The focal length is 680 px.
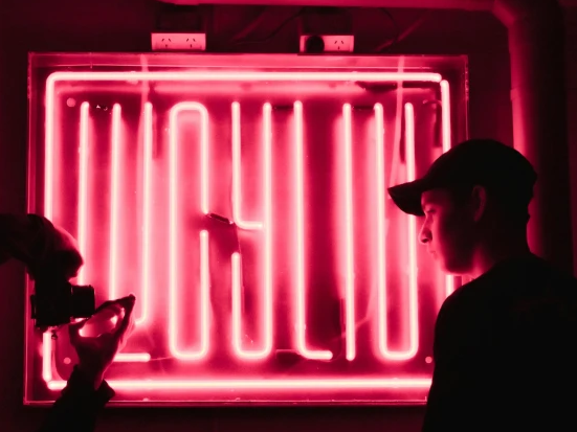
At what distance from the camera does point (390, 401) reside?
2.67 metres

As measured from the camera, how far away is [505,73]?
2.98 m

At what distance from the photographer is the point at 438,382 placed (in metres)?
1.81

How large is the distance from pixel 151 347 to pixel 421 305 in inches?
42.3

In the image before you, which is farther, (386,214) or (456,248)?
(386,214)

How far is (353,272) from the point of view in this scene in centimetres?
270

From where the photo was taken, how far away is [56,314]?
1.43m

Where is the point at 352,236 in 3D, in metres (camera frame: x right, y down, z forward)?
(0.25, 0.08, 2.70)

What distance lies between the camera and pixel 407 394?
2.69 metres

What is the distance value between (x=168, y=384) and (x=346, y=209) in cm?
97

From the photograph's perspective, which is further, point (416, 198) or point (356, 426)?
point (356, 426)

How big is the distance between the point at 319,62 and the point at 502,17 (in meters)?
0.72

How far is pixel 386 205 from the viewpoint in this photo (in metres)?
2.72

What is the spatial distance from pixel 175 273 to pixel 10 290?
0.69 m

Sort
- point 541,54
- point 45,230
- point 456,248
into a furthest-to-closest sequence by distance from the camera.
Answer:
point 541,54
point 456,248
point 45,230

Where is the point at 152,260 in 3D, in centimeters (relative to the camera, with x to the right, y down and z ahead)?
(-53, 18, 264)

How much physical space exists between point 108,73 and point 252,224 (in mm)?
835

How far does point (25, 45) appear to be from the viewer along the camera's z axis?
2.82 m

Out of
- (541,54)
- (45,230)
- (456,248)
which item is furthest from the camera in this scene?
(541,54)

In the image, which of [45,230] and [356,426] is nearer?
[45,230]

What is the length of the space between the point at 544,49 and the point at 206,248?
148 cm

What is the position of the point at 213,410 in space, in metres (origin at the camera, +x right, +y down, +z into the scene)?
(-0.30, 0.78, 2.71)

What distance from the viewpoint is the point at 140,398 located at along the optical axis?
2.59 meters
